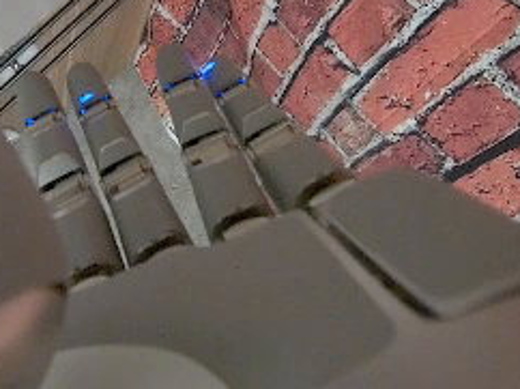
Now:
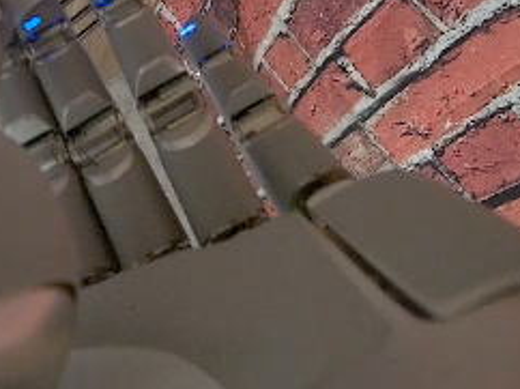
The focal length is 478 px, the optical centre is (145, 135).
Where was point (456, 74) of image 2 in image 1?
[431, 47]
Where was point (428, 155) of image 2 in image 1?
[412, 125]
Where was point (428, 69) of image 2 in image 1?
[406, 45]
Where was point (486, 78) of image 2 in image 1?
[458, 48]
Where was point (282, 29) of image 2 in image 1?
[271, 17]
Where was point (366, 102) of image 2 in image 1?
[352, 79]
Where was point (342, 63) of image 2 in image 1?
[328, 45]
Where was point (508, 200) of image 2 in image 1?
[487, 161]
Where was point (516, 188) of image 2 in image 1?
[493, 148]
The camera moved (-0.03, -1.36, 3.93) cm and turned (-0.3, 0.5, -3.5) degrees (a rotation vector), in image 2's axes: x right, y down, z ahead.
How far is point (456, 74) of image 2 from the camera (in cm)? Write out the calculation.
Match in image 1: (431, 47)
Lens distortion: small, but non-square pixels can throw off triangulation
Depth by eye ≈ 44.7 cm
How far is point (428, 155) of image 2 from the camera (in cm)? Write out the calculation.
Match in image 1: (412, 125)
Lens distortion: small
Without the rotation = (412, 125) rotated by (0.3, -0.5, 3.5) degrees = (407, 139)
Shift in x = 407 - 428 = -21 px
Pixels from centre = 407 - 145 = 262 px
Depth = (focal length × move right - pixels from centre × move ahead) / shift = (478 × (-0.03) - 262 × 3.93) / (-21) = (-14.34 - 1029.66) / (-21) = -1044 / (-21) = 49.7 cm
